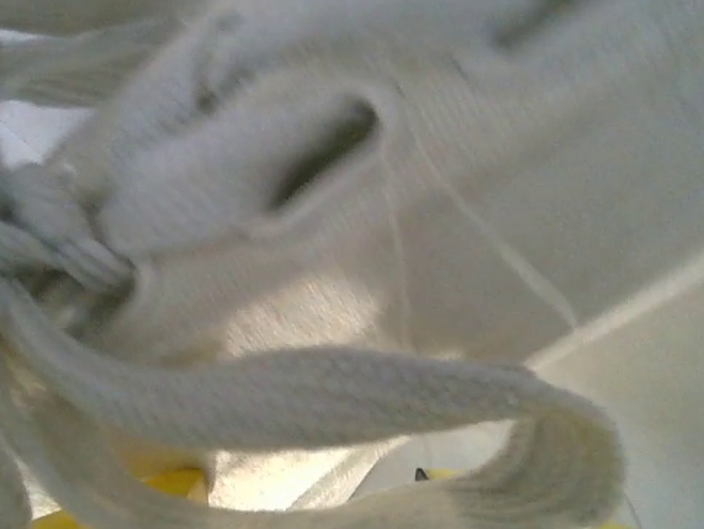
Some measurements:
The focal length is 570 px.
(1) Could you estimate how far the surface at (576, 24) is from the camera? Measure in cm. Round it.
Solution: 10 centimetres.
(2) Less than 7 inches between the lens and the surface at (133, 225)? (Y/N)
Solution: Y.
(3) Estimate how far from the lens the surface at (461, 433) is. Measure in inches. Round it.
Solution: 5 inches.
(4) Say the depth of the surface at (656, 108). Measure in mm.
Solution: 102 millimetres.
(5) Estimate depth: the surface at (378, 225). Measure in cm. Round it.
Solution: 11 centimetres.
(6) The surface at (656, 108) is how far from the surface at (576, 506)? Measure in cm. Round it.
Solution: 7 centimetres.
